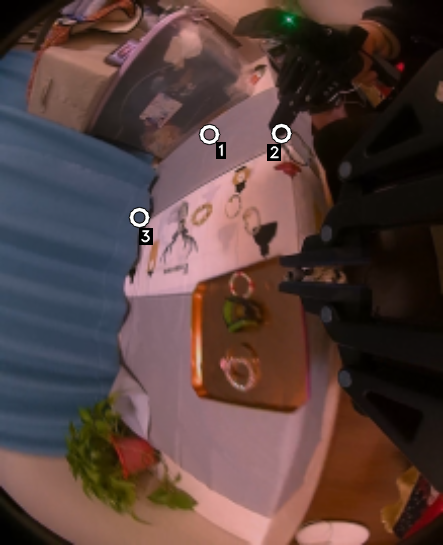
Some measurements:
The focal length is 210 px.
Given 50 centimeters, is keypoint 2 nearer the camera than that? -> Yes
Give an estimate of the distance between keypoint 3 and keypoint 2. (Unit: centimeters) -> They're about 69.2 centimeters apart.
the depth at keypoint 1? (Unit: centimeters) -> Depth: 64.8 centimeters.
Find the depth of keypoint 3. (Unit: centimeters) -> Estimated at 75.4 centimeters.
